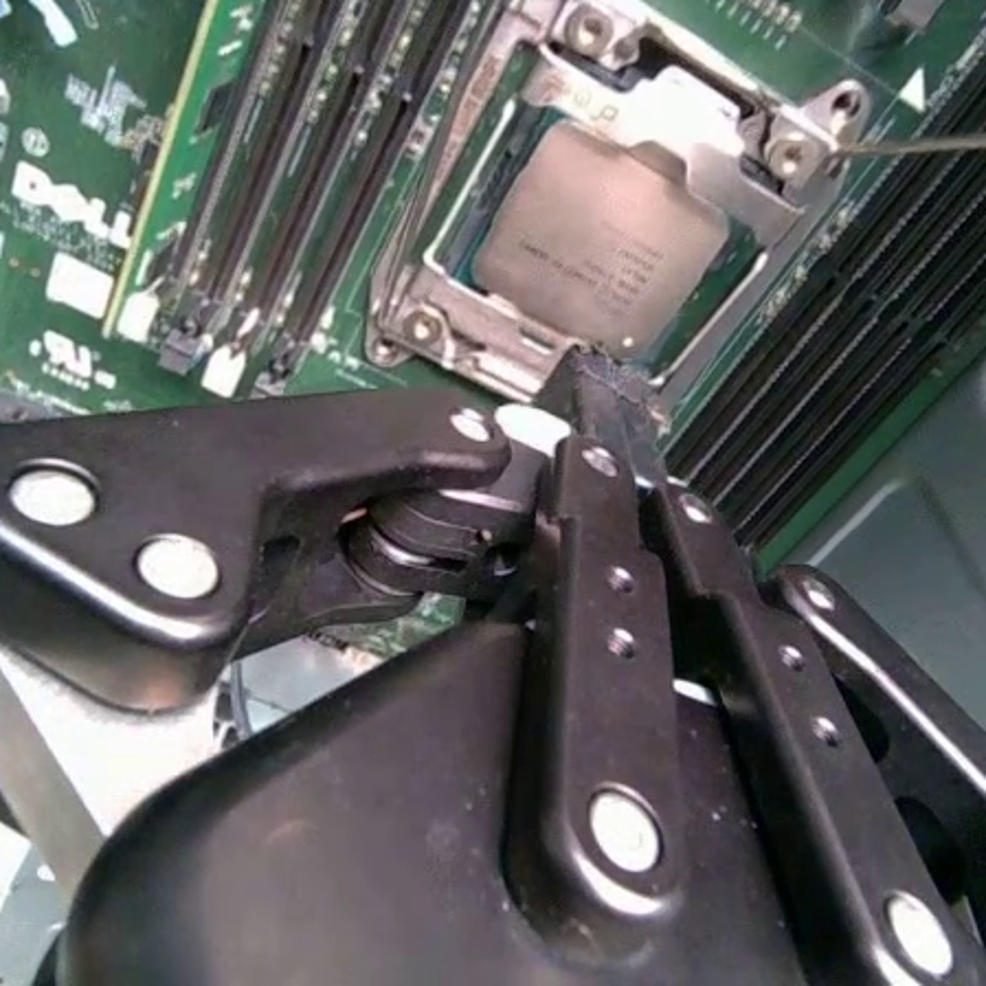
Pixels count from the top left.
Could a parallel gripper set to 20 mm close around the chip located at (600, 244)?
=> no
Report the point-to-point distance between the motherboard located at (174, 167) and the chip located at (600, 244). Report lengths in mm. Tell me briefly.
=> Just about 82 mm.
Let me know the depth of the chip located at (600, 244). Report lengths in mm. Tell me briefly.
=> About 178 mm.
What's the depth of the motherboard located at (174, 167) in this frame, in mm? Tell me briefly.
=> The motherboard located at (174, 167) sits about 153 mm away.
